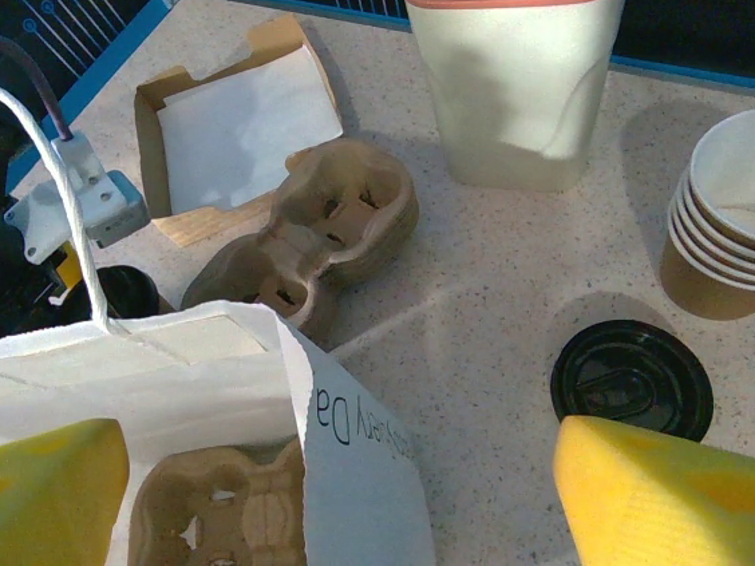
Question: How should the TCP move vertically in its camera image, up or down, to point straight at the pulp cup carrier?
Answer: down

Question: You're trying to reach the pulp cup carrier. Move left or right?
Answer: left

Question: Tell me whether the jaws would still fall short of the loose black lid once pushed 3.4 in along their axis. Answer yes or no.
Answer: Yes.

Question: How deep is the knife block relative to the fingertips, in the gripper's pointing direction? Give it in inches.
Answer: 10.8

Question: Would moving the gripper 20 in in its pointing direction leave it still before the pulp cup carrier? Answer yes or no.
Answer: No.

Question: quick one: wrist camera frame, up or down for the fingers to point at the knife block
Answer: up

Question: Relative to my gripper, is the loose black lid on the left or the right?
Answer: right

